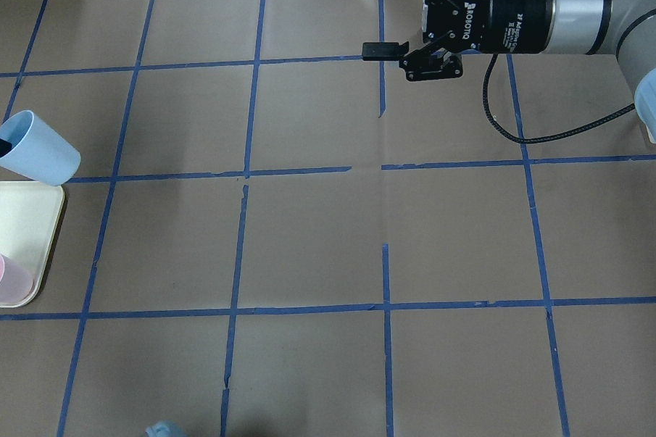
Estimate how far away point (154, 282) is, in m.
0.82
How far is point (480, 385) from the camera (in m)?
0.73
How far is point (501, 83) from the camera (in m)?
0.94
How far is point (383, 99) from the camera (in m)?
0.94
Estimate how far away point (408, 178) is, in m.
0.87
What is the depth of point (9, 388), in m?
0.77
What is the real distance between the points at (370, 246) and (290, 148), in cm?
23.3
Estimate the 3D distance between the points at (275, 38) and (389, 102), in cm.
27.4
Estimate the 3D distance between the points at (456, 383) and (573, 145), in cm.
44.6
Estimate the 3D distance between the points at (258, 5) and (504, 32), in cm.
72.9
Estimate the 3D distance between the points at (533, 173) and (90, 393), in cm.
77.9
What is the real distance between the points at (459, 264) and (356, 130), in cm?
30.0
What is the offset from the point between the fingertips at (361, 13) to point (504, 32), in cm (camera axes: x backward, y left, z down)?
3.4, -12.8, 2.8
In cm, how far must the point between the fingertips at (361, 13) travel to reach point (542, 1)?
16.5
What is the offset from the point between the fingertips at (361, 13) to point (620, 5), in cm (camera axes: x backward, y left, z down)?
4.9, -22.5, 0.9
